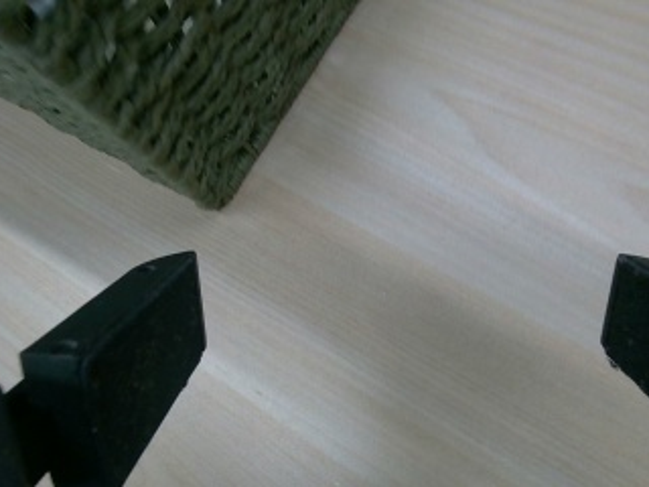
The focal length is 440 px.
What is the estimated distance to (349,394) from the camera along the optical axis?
0.558 ft

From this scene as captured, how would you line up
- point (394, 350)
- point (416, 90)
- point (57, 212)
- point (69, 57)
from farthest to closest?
1. point (57, 212)
2. point (416, 90)
3. point (394, 350)
4. point (69, 57)

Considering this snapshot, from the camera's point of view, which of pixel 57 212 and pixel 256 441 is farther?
pixel 57 212

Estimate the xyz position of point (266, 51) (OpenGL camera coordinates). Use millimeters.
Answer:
(-21, 72, -167)

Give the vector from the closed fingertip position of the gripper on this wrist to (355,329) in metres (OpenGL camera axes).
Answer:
(-0.006, -0.028, -0.064)

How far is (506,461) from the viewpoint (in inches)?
6.05

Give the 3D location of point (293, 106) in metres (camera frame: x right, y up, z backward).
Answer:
(-0.014, 0.062, -0.203)

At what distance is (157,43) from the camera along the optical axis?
123 millimetres

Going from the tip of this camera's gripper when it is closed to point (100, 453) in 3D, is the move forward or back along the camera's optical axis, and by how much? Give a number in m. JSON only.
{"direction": "back", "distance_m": 0.047}

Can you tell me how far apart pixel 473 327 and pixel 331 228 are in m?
0.070

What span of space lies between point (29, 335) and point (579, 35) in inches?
10.82

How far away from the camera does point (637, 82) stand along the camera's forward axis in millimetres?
175

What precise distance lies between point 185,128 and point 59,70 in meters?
0.049

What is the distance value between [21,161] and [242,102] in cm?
12.8

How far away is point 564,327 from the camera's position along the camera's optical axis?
0.159 m

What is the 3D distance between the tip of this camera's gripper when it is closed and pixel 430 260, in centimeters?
6.8

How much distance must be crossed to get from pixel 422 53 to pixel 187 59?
11.0 cm

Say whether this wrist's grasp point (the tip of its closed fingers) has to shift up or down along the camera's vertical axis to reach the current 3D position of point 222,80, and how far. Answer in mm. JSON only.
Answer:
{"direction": "up", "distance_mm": 62}

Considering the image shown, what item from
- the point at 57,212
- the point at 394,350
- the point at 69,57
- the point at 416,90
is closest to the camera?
the point at 69,57

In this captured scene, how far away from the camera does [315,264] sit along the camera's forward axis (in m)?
0.184

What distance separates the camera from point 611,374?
153 mm

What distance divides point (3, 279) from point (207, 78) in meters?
0.143

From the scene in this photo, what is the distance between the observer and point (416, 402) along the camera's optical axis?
0.539 ft

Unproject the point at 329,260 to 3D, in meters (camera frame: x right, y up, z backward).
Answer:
(0.003, -0.007, -0.183)

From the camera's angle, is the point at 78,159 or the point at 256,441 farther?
the point at 78,159

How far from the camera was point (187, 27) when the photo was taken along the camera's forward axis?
0.130 m

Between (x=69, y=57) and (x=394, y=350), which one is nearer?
(x=69, y=57)
